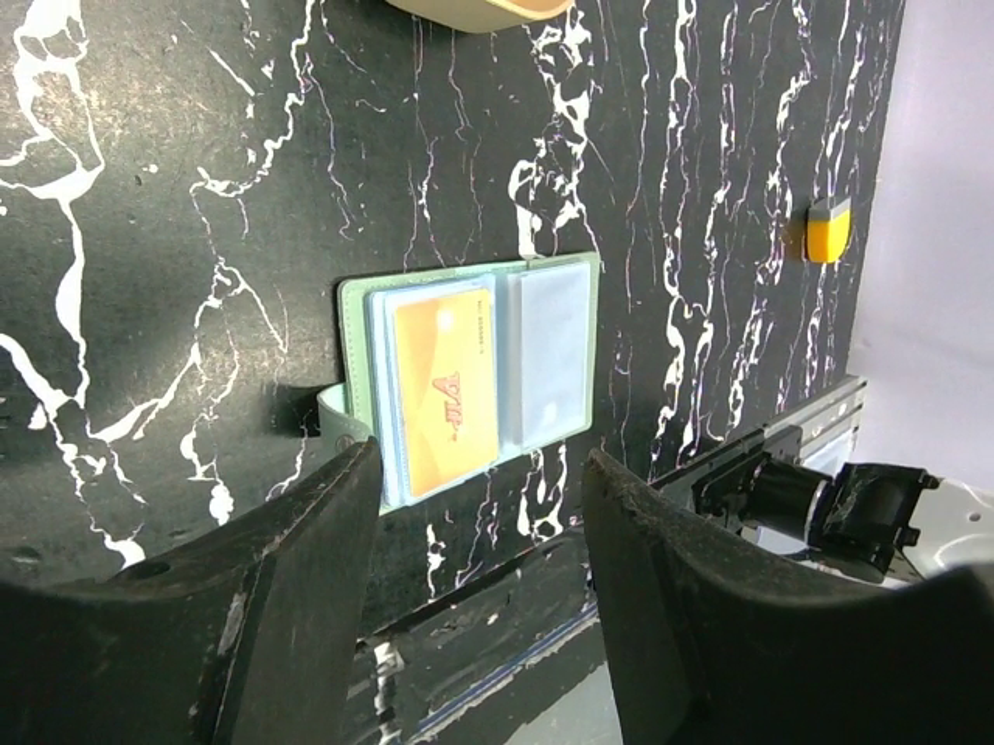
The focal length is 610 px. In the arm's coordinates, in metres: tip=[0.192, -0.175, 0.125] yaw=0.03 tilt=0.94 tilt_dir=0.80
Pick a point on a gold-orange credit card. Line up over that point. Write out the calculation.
Gold-orange credit card: at (443, 334)
Going straight down, the gripper lands at: (273, 368)
Gap right in the picture ≈ 0.071 m
Gap up in the picture ≈ 0.005 m
Picture right, in the arm's axes = (cos(yaw), sin(yaw)) = (cos(0.03), sin(0.03)) = (1.000, 0.030)
Picture up, in the arm's axes = (-sin(yaw), cos(yaw)) = (-0.030, 1.000)
Move = gap right × picture right + gap up × picture up = 0.071 × (1.000, 0.030) + 0.005 × (-0.030, 1.000) = (0.071, 0.007) m
New position = tip + move = (0.192, -0.175) + (0.071, 0.007) = (0.263, -0.168) m
Length of the move = √(0.071² + 0.007²) = 0.071 m
Lined up to begin with (within 0.02 m)? 0.071 ≥ 0.02, so no
